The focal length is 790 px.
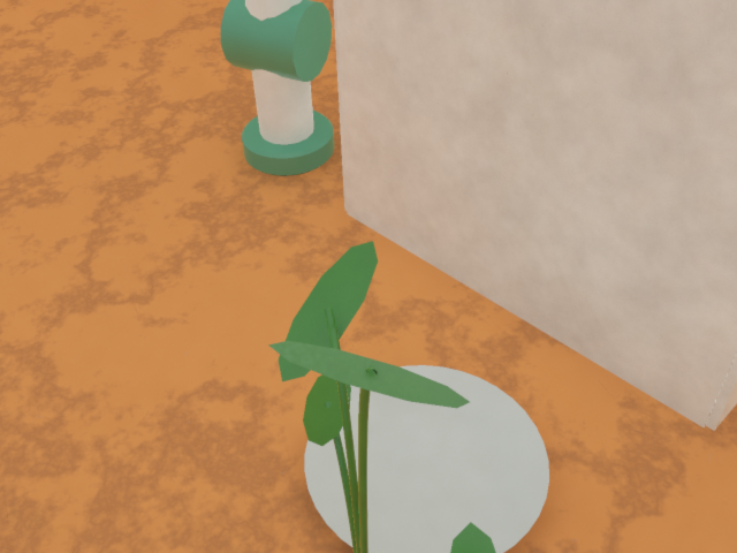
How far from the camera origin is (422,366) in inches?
30.50

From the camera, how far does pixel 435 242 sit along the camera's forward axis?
0.89 meters

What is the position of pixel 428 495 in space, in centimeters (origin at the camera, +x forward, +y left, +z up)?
(68.7, -5.2, -19.0)

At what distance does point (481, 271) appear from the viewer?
853mm

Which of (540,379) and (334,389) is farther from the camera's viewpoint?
(540,379)

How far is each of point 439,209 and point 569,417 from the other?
25.4cm

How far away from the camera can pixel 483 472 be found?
70.3 cm

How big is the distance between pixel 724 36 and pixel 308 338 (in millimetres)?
374

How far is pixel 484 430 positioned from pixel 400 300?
0.635ft

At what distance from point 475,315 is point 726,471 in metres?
0.28

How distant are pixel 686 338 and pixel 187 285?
0.52 metres

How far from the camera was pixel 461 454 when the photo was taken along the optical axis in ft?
2.35

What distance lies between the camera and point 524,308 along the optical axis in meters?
0.83

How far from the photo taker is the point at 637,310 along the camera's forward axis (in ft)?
2.38

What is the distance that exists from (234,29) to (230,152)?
0.20 metres

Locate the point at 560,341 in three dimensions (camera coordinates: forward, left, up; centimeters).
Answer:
(82.1, -19.6, -6.7)

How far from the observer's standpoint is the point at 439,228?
2.849 ft

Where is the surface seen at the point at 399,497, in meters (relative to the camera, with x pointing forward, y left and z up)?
(0.686, -0.026, -0.191)

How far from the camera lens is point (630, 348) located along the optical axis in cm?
75.5
